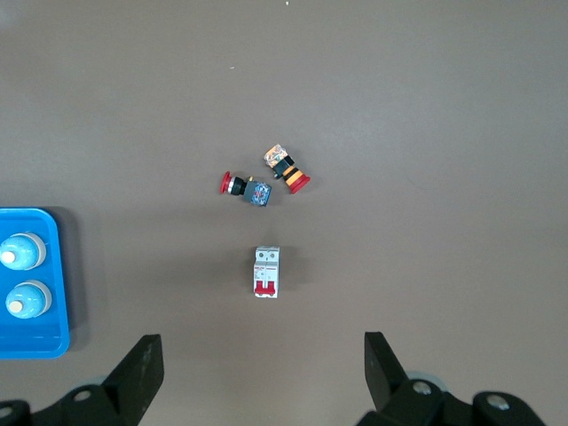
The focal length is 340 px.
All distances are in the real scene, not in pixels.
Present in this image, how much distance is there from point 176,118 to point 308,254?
1.020ft

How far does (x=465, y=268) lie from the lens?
1.890 feet

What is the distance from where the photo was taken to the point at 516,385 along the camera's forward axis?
603 mm

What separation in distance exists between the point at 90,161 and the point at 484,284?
2.280ft

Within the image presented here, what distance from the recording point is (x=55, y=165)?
571 mm

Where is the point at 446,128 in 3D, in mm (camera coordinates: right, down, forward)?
(256, -137, 544)

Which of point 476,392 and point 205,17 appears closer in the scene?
point 205,17

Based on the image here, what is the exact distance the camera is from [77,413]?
0.313 ft

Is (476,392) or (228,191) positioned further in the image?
(476,392)

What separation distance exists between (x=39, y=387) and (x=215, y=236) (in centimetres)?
44.6

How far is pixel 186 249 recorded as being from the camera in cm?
58.5

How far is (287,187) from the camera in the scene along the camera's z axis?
0.56m

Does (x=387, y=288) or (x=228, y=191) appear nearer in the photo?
(x=228, y=191)

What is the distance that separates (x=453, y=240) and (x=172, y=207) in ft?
1.55

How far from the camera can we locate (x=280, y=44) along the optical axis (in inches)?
20.98

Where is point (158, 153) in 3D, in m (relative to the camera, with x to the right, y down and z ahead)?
(-0.210, -0.101, 0.563)

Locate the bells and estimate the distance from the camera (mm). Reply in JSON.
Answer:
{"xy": [21, 250], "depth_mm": 556}

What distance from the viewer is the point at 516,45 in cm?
52.3
